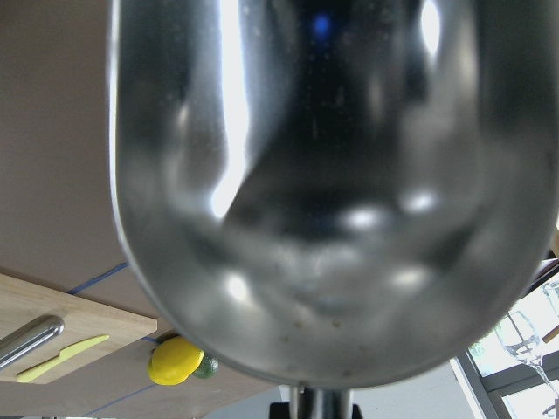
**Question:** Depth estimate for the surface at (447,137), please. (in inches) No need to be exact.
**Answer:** Depth: 6 in.

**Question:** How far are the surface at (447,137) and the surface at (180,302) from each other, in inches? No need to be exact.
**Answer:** ~4 in

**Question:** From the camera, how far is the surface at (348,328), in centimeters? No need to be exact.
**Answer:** The depth is 11 cm.

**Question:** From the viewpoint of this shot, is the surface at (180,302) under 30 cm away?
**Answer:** Yep.

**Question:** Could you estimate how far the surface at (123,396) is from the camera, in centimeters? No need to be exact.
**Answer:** 87 cm.

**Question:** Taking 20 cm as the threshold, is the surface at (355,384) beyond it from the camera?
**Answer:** Nope.

